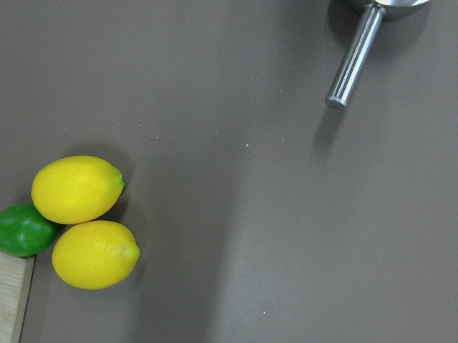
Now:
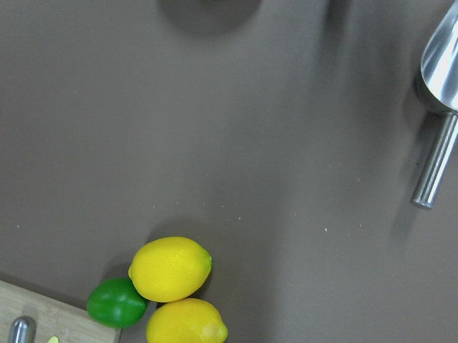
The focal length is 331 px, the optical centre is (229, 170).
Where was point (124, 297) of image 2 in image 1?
[29, 220]
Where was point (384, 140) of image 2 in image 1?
[308, 47]
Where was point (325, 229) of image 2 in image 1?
[247, 145]
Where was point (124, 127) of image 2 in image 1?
[30, 42]
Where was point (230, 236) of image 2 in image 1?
[148, 157]
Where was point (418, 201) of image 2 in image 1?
[332, 98]
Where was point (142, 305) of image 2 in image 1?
[48, 229]
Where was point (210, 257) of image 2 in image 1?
[120, 175]
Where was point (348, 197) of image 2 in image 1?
[270, 110]
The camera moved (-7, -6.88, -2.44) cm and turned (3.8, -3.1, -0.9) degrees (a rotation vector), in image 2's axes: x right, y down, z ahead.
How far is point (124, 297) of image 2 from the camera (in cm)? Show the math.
Match in image 1: (29, 220)
Lens distortion: small
With the camera's turn undone = (29, 220) rotated by (-3.8, 3.1, 0.9) degrees = (50, 238)
Shift in x = 50 - 124 = -74 px
Pixels from centre = 50 - 229 = -179 px
Depth = (focal length * move right - pixels from centre * move ahead) / shift = (331 * (-7) - (-179) * (-2.44)) / (-74) = (-2317 - 436.76) / (-74) = -2753.76 / (-74) = 37.2 cm
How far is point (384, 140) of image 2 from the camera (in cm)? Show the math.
Match in image 1: (308, 47)
Lens distortion: small
With the camera's turn undone = (308, 47) rotated by (-3.8, 3.1, 0.9) degrees = (327, 71)
Shift in y = 71 - 140 = -69 px
Pixels from centre = 71 - 170 = -99 px
Depth = (focal length * move down - pixels from centre * move ahead) / shift = (331 * (-6.88) - (-99) * (-2.44)) / (-69) = (-2277.28 - 241.56) / (-69) = -2518.84 / (-69) = 36.5 cm
